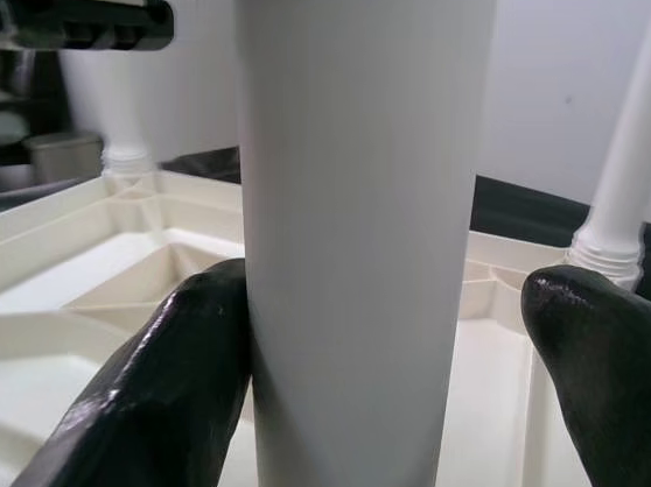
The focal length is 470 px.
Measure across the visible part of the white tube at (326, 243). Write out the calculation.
Real span: about 3.5 cm
Opposite edges: (245, 243), (466, 243)
Span in the image = 466 - 245 = 221 px
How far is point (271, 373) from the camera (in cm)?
7.6
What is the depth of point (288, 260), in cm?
6.9
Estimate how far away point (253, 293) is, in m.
0.076
